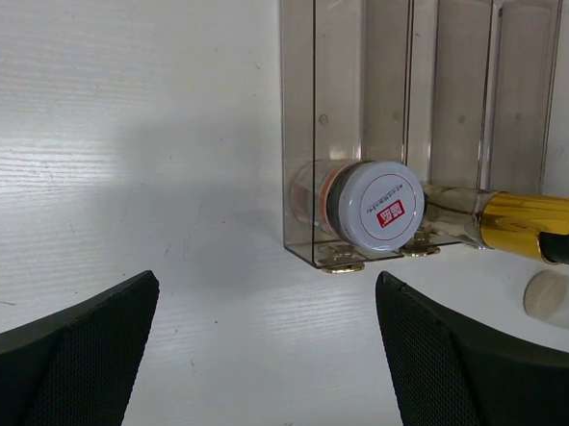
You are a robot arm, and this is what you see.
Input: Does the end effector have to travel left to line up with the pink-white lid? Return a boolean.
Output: false
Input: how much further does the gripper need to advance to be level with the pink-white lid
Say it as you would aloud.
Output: nine centimetres
